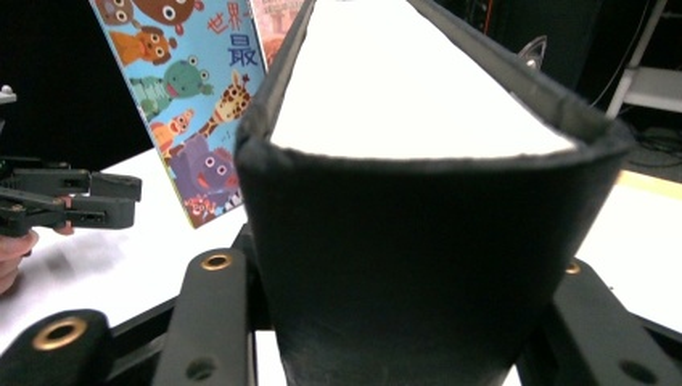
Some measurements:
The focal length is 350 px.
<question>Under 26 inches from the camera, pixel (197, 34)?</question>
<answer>Yes</answer>
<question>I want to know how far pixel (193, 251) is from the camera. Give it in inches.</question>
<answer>About 12.8 inches</answer>
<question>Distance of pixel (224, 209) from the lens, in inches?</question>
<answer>About 14.4 inches</answer>
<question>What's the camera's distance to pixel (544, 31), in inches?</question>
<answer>About 58.8 inches</answer>
